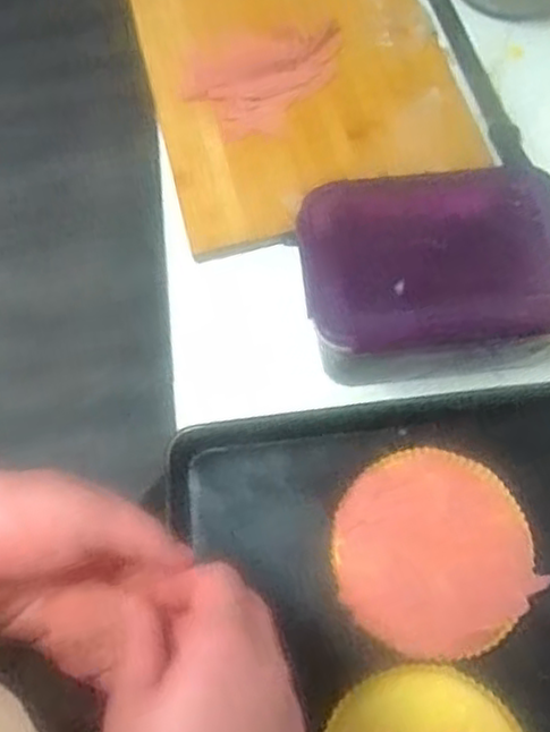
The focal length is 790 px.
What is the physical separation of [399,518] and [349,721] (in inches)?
5.65

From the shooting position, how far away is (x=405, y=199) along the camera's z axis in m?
0.622

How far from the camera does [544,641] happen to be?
0.611m

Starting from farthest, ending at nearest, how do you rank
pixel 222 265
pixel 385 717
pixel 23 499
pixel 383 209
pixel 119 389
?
pixel 119 389 → pixel 222 265 → pixel 383 209 → pixel 385 717 → pixel 23 499

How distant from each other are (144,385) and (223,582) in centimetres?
129.9

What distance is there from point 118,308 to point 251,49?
1061mm

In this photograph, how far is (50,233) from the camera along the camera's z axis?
1894 millimetres

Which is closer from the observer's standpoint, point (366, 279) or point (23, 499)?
point (23, 499)

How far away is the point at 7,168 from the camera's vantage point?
1961mm

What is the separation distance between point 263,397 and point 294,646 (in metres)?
0.229

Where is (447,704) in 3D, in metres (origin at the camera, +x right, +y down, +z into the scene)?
(0.121, 0.235, 0.570)

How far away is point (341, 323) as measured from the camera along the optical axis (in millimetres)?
588

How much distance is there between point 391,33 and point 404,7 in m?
0.032

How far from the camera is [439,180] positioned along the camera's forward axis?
0.625 meters

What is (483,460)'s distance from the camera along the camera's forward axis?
0.638m

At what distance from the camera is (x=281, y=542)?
623mm

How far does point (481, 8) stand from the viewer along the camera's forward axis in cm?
81.8

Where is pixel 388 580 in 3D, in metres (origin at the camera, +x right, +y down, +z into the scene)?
(0.085, 0.159, 0.601)

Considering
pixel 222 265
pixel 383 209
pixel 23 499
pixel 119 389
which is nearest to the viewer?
pixel 23 499

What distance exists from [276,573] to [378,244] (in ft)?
0.864

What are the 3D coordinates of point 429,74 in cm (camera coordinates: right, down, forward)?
(15.8, -29.9, 78.4)

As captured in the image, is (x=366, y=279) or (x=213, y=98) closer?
(x=366, y=279)

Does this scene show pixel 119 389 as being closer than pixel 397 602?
No
